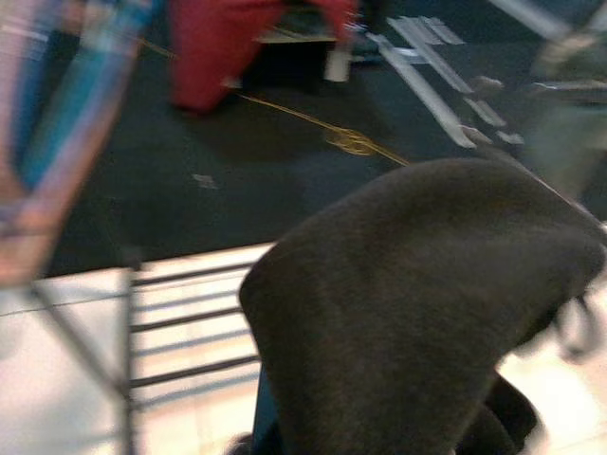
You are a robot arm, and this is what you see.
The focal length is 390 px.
Operator: Estimate the distance that separates pixel <452, 287> and pixel <346, 138>. Use cm.
Robot: 127.5
Operator: Say which is more distant from the camera: pixel <452, 287> or pixel <130, 355>.
Robot: pixel <130, 355>
Operator: How far back from the lens is pixel <491, 182>? Use cm.
Robot: 9.8
Operator: Guess how far pixel <429, 392> is from the lens. Use cm.
Robot: 7.0
Operator: Of pixel <346, 138> and pixel <326, 390>, which sits deeper in the scene?
Robot: pixel <346, 138>
Operator: how far away is pixel <420, 211> from the camera in this shot
Use cm.
Robot: 9.1
Operator: dist pixel <130, 355> to pixel <420, 211>? Use cm.
Robot: 79.3
